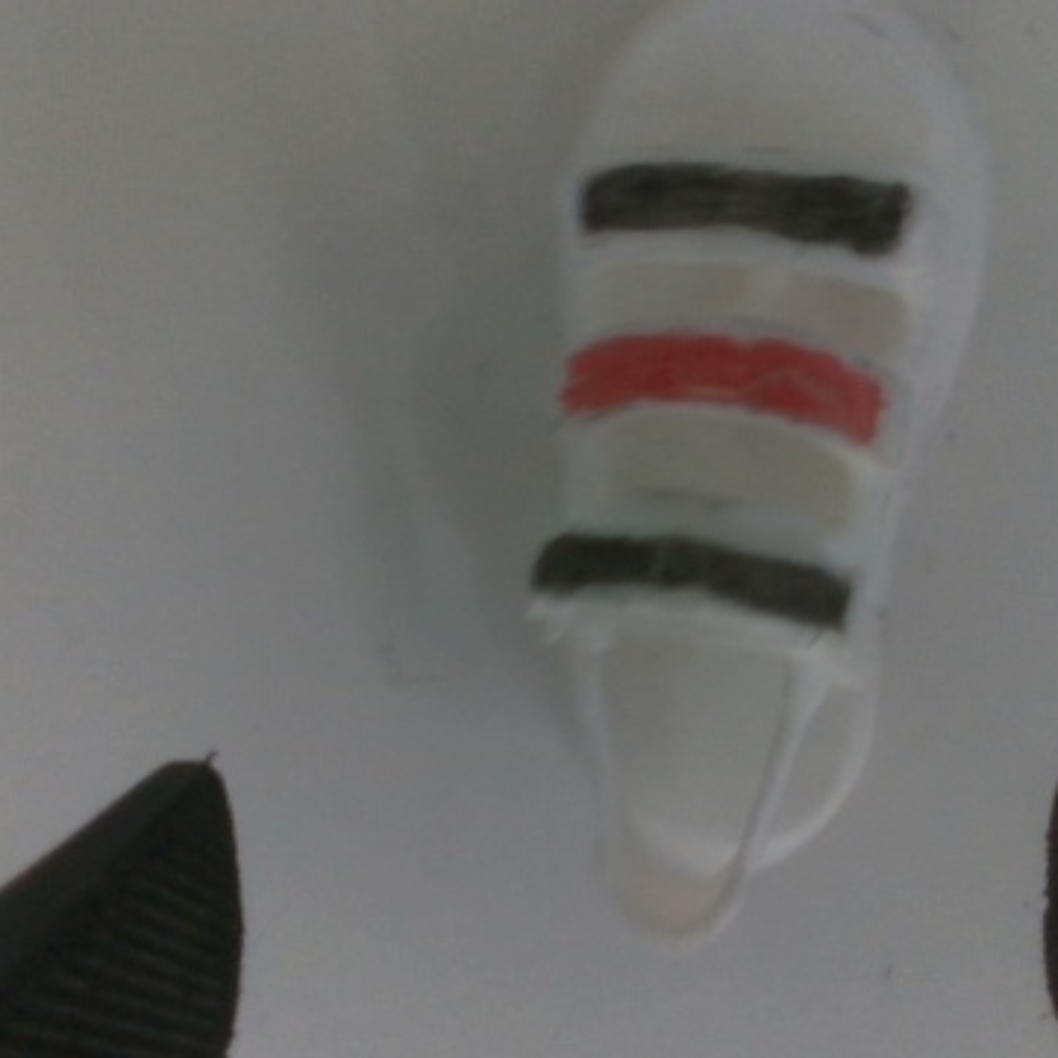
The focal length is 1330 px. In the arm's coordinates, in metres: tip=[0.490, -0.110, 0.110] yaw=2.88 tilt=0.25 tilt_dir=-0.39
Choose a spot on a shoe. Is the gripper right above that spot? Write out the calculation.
Shoe: at (730, 442)
Spot straight below the gripper: (721, 664)
Gap right in the picture ≈ 0.000 m
Gap up in the picture ≈ 0.026 m
Picture right, in the arm's axes = (cos(yaw), sin(yaw)) = (cos(2.88), sin(2.88)) = (-0.966, 0.259)
Picture up, in the arm's axes = (-sin(yaw), cos(yaw)) = (-0.259, -0.966)
Move = gap right · picture right + gap up · picture up = 0.000 · (-0.966, 0.259) + 0.026 · (-0.259, -0.966) = (-0.007, -0.025) m
Goal = tip + move = (0.490, -0.110) + (-0.007, -0.025) = (0.483, -0.135) m
Length of the move = √((-0.007)² + (-0.025)²) = 0.026 m
Lined up (within 0.02 m)? 0.026 ≥ 0.02, so no
